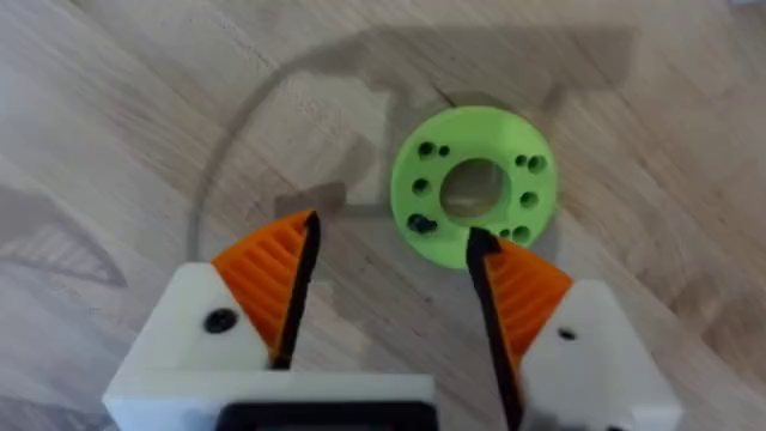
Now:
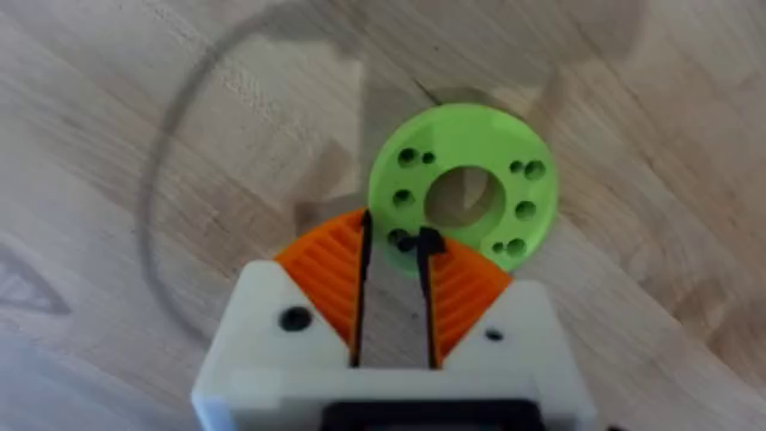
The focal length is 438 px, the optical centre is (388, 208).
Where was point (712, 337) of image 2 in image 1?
[707, 331]
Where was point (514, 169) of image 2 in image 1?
[519, 163]
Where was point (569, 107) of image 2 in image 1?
[568, 111]
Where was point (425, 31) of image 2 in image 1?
[443, 44]
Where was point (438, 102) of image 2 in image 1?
[454, 104]
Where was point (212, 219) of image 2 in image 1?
[254, 204]
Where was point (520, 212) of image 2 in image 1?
[524, 202]
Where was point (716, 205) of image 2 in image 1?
[706, 203]
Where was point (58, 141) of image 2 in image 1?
[129, 132]
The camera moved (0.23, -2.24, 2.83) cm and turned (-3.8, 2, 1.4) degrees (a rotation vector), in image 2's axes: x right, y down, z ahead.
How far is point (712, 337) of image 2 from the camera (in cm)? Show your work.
In image 1: (707, 331)
Lens distortion: small
Corrected for the turn = (707, 331) rotated by (3.8, -2, -1.4) degrees = (682, 290)
Parallax in y = 290 - 337 = -47 px
Pixels from centre = 290 - 208 = 82 px
Depth = (focal length * move down - pixels from centre * move ahead) / parallax = (438 * (-2.24) - 82 * 2.83) / (-47) = (-981.12 - 232.06) / (-47) = -1213.18 / (-47) = 25.8 cm
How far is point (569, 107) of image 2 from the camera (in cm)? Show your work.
In image 1: (568, 111)
Lens distortion: small
Corrected for the turn = (568, 111) rotated by (3.8, -2, -1.4) degrees = (551, 77)
Parallax in y = 77 - 107 = -30 px
Pixels from centre = 77 - 208 = -131 px
Depth = (focal length * move down - pixels from centre * move ahead) / parallax = (438 * (-2.24) - (-131) * 2.83) / (-30) = (-981.12 - (-370.73)) / (-30) = -610.39 / (-30) = 20.3 cm
